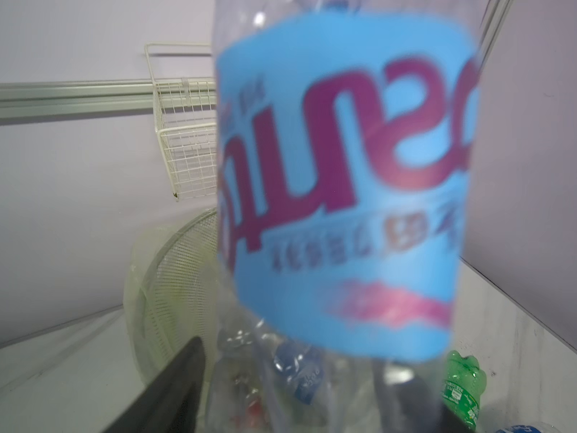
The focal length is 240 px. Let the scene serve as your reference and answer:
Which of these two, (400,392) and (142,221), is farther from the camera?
(142,221)

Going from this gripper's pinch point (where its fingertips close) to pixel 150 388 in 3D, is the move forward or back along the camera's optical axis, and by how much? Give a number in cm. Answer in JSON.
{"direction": "back", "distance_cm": 2.6}

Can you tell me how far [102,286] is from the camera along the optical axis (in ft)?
1.648

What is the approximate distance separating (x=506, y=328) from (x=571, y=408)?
0.439 feet

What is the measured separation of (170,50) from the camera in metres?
0.333

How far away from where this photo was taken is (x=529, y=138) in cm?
52.6

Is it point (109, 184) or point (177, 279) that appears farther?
point (109, 184)

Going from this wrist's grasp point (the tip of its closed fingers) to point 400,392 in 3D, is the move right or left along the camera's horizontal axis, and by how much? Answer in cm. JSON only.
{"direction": "right", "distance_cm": 3.4}

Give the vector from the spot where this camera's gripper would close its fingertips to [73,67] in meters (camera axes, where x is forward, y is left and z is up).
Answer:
(0.209, 0.270, 0.224)

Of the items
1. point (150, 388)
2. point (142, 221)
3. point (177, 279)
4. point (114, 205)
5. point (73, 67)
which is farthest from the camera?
point (142, 221)

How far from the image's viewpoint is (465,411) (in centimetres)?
35.5

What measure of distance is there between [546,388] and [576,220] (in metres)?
0.312

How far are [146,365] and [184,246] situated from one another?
13.1cm

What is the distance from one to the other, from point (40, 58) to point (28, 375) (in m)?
0.469

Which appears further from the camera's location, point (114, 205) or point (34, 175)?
point (114, 205)

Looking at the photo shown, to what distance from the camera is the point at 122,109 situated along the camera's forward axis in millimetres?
337

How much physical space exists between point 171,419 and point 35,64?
41.4 cm

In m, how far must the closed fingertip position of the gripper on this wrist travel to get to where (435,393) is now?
0.441

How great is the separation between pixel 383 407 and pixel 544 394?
0.593 meters

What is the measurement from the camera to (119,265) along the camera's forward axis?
49.0 cm

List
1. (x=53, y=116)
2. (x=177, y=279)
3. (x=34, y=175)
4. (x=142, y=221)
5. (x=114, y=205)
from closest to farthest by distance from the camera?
(x=177, y=279) → (x=53, y=116) → (x=34, y=175) → (x=114, y=205) → (x=142, y=221)

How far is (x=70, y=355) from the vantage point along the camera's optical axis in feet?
1.462

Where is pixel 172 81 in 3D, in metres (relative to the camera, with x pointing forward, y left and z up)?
(0.344, 0.164, 0.178)

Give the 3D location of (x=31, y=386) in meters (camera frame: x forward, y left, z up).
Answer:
(0.407, 0.422, -0.261)

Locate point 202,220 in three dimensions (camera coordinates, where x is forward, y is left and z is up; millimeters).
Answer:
(301, 106, -4)

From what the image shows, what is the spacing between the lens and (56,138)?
1.115 ft

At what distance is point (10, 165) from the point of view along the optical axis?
1.105 feet
